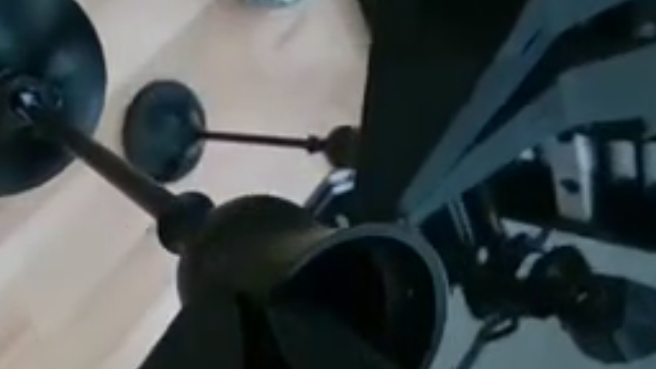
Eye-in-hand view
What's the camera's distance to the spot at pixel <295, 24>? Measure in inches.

24.9 inches, roughly.

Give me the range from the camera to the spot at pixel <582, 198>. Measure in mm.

It's roughly 249 millimetres from the lens.

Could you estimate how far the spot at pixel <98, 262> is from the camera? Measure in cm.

Roughly 50.8 centimetres.

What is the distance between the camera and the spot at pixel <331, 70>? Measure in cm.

67.5 centimetres from the camera.

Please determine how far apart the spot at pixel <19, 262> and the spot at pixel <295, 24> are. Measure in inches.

It comes to 11.2 inches.

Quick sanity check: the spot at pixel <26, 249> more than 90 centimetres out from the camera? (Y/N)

N

